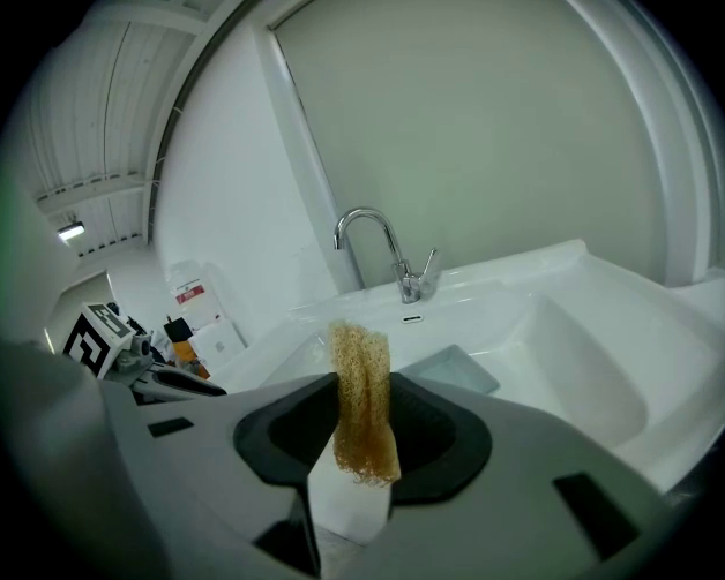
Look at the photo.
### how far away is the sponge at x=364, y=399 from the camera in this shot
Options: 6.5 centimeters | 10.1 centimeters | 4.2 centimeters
10.1 centimeters

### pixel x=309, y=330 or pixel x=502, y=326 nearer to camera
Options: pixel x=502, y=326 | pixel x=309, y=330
pixel x=502, y=326

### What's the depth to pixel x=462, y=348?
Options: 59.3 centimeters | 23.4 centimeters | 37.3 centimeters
37.3 centimeters

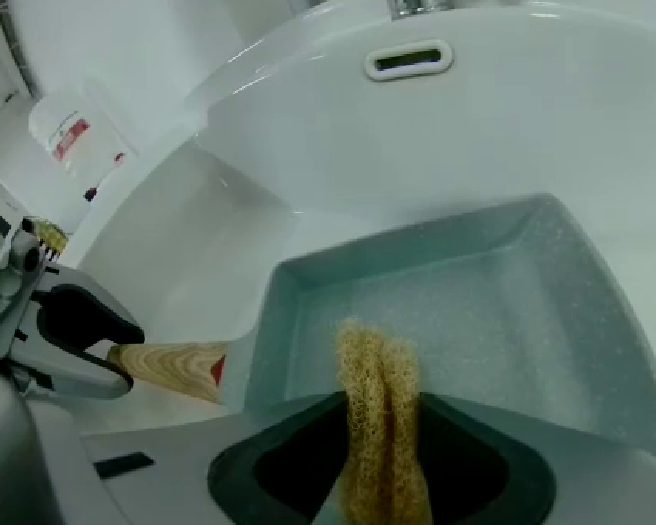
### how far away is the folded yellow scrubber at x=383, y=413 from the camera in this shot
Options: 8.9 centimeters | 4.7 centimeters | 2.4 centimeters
8.9 centimeters

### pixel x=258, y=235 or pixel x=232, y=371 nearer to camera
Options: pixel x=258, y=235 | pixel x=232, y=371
pixel x=232, y=371

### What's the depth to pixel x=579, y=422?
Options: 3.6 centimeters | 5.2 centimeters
5.2 centimeters

